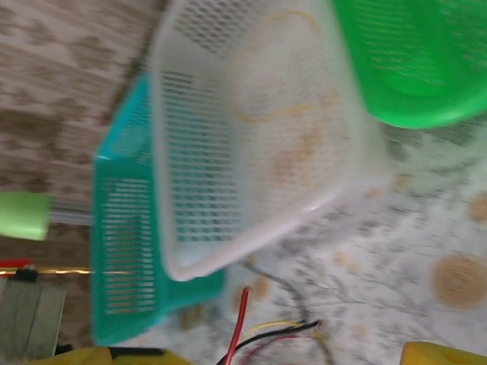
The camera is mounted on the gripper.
**Question:** Which direction on screen, down or up, brings the white basket at 265,134 to the green basket at 437,62?
**Answer:** Up.

**Question:** Is the green basket at 437,62 positioned nearer to the camera than the white basket at 265,134, or farther away from it? Answer with closer or farther.
**Answer:** Closer.

**Question:** Centring the green basket at 437,62 horizontally in the frame: does it need to travel right or left?
**Answer:** Left.

**Question:** is the robot's hand on the left or right of the white basket at 265,134 in this shot?
**Answer:** Left.

